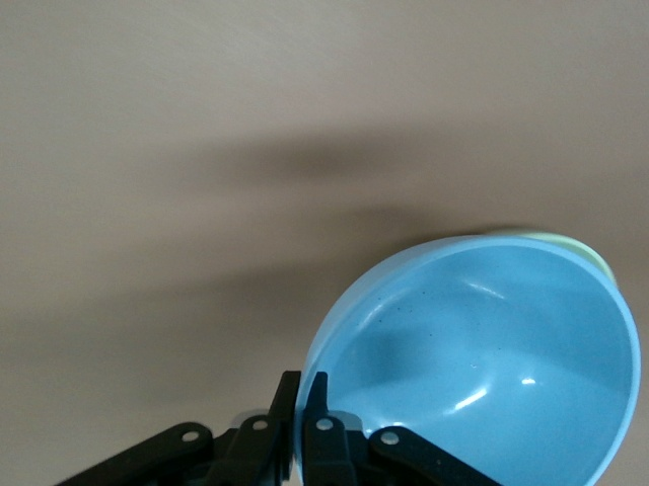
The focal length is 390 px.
Measured from the camera, the blue bowl at [487, 365] is 21.7 cm away.
The nearer to the camera, of the surface at [529, 441] and the surface at [184, 140], is the surface at [529, 441].
The picture puts the surface at [427, 316] at a depth of 20.8 cm.
As far as I can tell, the surface at [338, 240] is 28.3 cm from the camera.
The real-world distance between the surface at [400, 179] and the blue bowl at [487, 365] is approximately 13.0 cm.
The estimated distance from the surface at [184, 140] to the surface at [520, 206] is 23.8 cm.
The depth of the surface at [520, 206] is 28.5 cm.
Measured in 3D, the distance from the surface at [338, 240] to the surface at [529, 441] is 16.6 cm.
